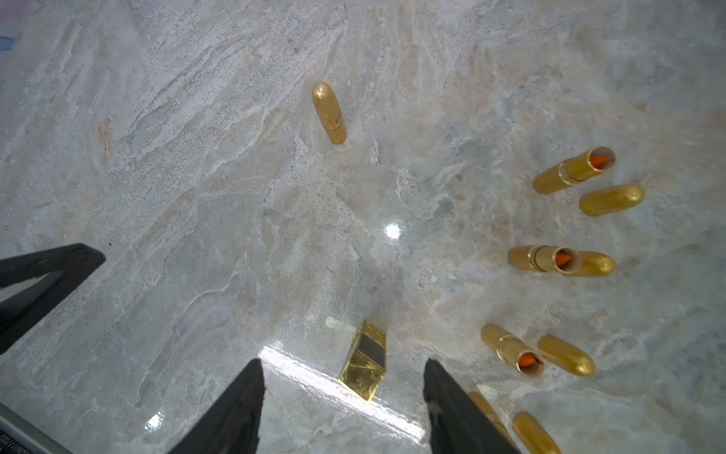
<question>State the distance between the gripper fingertips and the gold cylindrical lipstick tube at (510, 349). Tell me briefly.</question>
<answer>Around 13.5 centimeters to the gold cylindrical lipstick tube at (510, 349).</answer>
<question>State the distance between the gripper fingertips and the bullet-shaped gold cap at (558, 350). Tell me briefly.</question>
<answer>Around 18.6 centimeters to the bullet-shaped gold cap at (558, 350).</answer>
